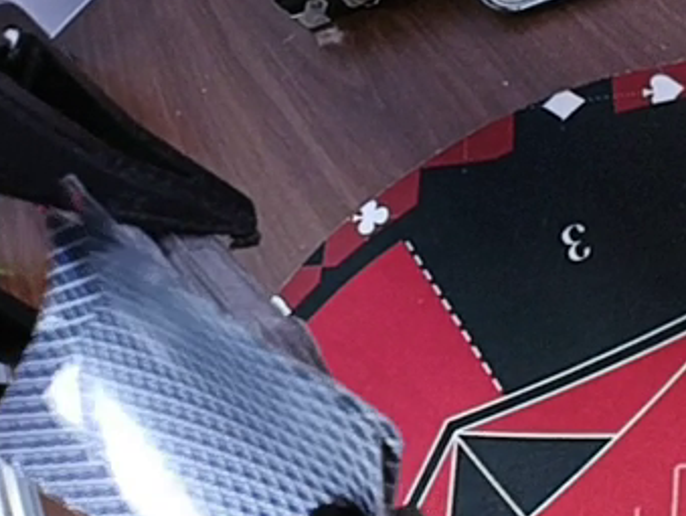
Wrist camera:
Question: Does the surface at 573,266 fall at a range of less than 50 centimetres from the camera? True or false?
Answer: True

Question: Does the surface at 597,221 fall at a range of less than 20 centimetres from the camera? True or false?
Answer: False

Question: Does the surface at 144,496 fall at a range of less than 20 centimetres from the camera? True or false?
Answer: True

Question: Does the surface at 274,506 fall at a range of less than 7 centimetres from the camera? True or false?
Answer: False

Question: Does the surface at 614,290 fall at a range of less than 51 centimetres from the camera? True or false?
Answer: True

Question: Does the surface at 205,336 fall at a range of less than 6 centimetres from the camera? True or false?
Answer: False

